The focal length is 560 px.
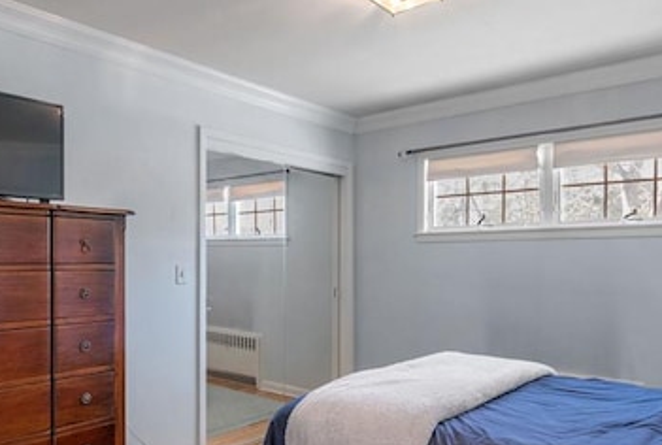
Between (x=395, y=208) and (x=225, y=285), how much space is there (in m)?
1.49

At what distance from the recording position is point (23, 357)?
2096 millimetres

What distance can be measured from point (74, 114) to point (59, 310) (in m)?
1.15

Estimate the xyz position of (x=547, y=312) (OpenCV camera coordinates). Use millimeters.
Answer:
(1422, 606, 3756)

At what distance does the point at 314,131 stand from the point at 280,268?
1.14 m

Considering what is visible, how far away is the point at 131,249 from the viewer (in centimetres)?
309

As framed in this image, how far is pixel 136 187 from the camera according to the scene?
3.14 metres

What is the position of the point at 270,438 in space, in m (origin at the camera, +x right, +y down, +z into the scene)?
(-0.24, 0.86, 2.12)

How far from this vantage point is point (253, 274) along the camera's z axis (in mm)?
4432

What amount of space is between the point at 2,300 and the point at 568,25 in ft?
9.70

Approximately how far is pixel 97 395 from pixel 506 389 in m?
1.79

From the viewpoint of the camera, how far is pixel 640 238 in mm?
3489

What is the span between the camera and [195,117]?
3.52 m

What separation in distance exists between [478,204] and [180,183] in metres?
2.19

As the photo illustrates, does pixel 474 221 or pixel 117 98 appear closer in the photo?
pixel 117 98

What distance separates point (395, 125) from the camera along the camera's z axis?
4.60m

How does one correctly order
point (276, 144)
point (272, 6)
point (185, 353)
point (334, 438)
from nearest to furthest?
point (334, 438) < point (272, 6) < point (185, 353) < point (276, 144)

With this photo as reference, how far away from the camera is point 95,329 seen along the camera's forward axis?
2.35 metres

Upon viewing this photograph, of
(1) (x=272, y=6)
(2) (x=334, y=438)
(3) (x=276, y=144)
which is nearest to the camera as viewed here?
(2) (x=334, y=438)

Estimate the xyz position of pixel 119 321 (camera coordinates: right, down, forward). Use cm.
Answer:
(-97, 45, 244)

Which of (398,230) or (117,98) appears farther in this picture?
(398,230)

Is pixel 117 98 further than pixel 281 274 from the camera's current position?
No

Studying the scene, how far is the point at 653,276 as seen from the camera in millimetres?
3431
